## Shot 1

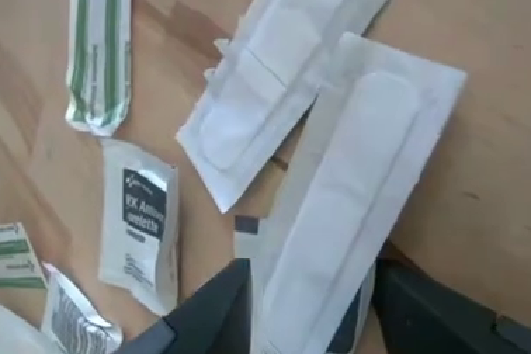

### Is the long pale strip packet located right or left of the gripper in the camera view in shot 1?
right

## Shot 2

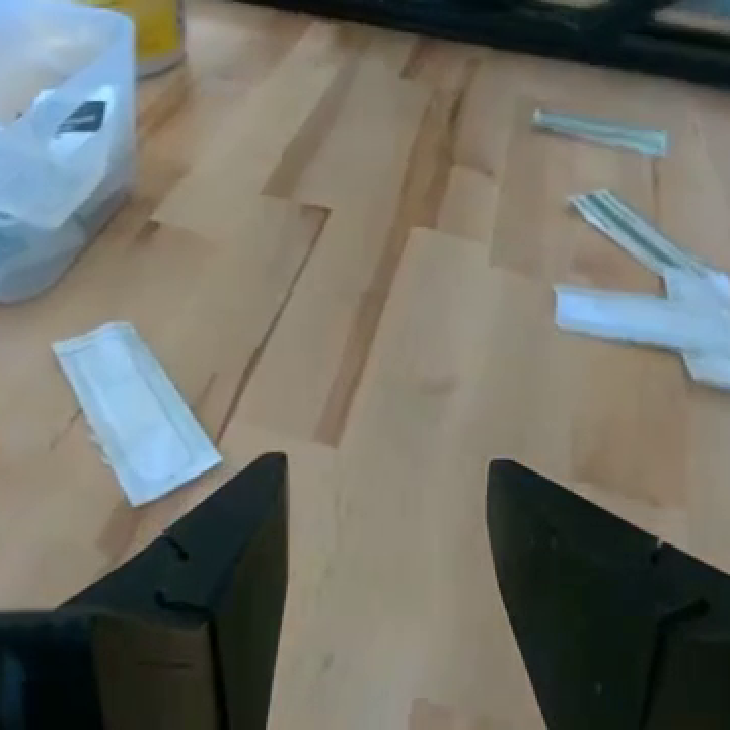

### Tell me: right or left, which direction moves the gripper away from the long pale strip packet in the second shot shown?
right

